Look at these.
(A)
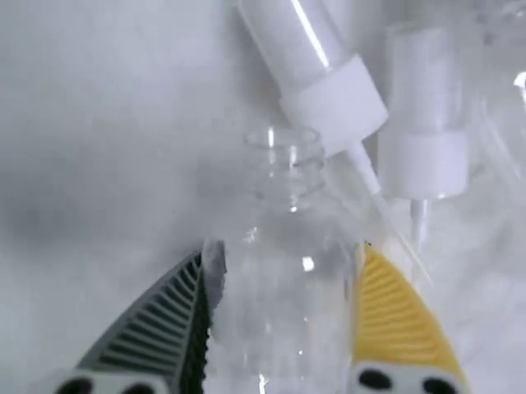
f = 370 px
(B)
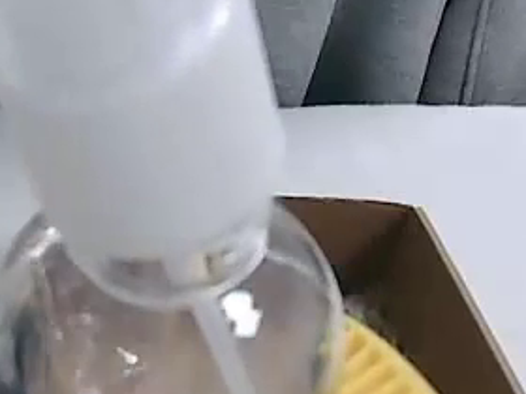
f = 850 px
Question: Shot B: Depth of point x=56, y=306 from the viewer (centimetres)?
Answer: It's roughly 8.9 centimetres from the lens.

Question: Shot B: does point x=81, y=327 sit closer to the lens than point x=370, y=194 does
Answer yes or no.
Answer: yes

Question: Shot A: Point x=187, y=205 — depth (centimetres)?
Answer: Around 11.2 centimetres.

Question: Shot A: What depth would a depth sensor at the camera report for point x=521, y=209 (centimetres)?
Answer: Close to 11.5 centimetres.

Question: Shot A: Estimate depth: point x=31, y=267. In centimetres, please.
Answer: Roughly 12.0 centimetres from the viewpoint.

